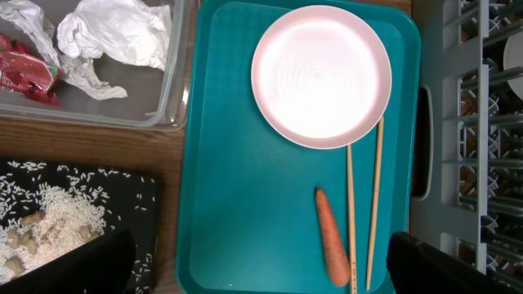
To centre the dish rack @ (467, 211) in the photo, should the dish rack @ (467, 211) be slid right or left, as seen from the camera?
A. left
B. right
A
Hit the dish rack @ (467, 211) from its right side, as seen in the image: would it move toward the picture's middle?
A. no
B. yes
B
